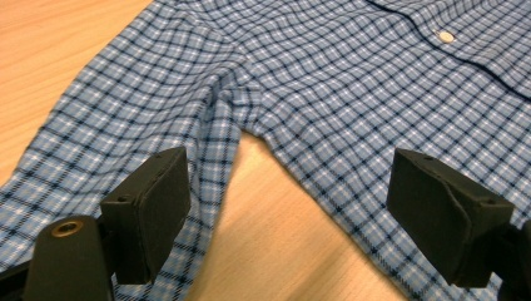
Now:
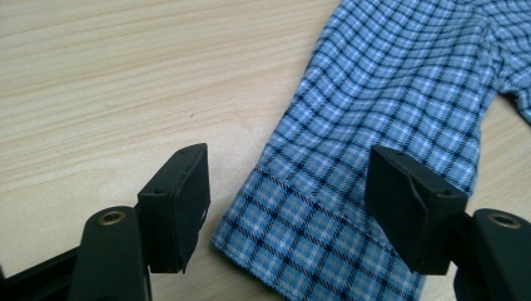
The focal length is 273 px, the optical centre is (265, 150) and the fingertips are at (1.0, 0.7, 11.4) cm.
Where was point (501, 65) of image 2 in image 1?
[251, 109]
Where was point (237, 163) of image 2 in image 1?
out of view
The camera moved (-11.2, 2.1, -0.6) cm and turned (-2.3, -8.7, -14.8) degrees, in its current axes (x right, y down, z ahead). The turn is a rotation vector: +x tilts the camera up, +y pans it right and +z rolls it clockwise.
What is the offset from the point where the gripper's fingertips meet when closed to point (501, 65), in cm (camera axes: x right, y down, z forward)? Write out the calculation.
Same point in image 1: (251, 109)
Lens distortion: small
With the camera's turn undone = (251, 109) rotated by (2.3, 8.7, 14.8) degrees = (305, 101)
Shift in x = 305 - 501 = -196 px
Pixels from centre = 305 - 265 = 40 px
Depth = (focal length * move right - pixels from centre * move ahead) / shift = (273 * (-11.2) - 40 * (-0.6)) / (-196) = (-3057.6 - (-24)) / (-196) = -3033.6 / (-196) = 15.5 cm
Right of the camera ≈ 13.6 cm
Down from the camera ≈ -4.9 cm
From the fingertips = (right, down, depth) - fingertips = (13.6, -4.9, 15.5) - (1.0, 0.7, 11.4) = (12.6, -5.6, 4.1) cm
Between the fingers? no
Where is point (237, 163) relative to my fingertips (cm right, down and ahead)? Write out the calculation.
Same point in image 1: out of view, so can't triangulate
Estimated depth ≈ 12.3 cm
Right of the camera = (x - centre x) * depth / focal length = (237 - 265) * 12.3 / 273 = -1.3 cm
Down from the camera = (y - centre y) * depth / focal length = (163 - 150) * 12.3 / 273 = 0.6 cm
From the fingertips = (right, down, depth) - fingertips = (-1.3, 0.6, 12.3) - (1.0, 0.7, 11.4) = (-2.3, -0.1, 0.9) cm
Between the fingers? maybe
